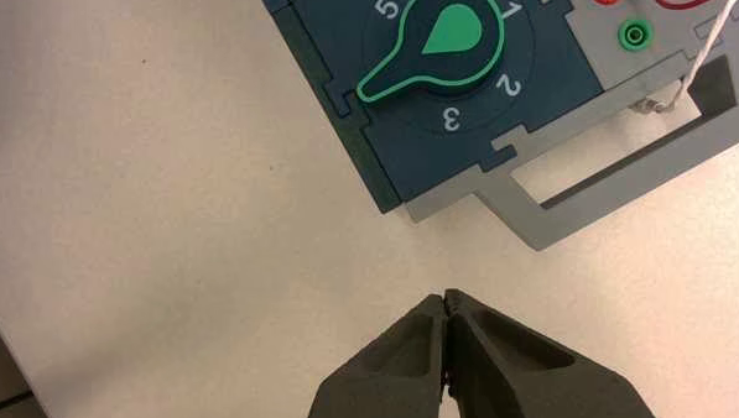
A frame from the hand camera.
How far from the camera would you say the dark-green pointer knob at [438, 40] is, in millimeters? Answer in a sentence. The estimated depth of the dark-green pointer knob at [438, 40] from the camera is 205 mm.
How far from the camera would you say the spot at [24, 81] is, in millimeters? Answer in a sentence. The estimated depth of the spot at [24, 81] from the camera is 340 mm.
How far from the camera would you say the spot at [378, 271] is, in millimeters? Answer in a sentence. The estimated depth of the spot at [378, 271] from the camera is 320 mm.
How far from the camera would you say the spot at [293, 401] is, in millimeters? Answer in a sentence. The estimated depth of the spot at [293, 401] from the camera is 329 mm.
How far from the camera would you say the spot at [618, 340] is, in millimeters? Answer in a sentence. The estimated depth of the spot at [618, 340] from the camera is 305 mm.
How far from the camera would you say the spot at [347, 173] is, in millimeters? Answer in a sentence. The estimated depth of the spot at [347, 173] from the camera is 320 mm.
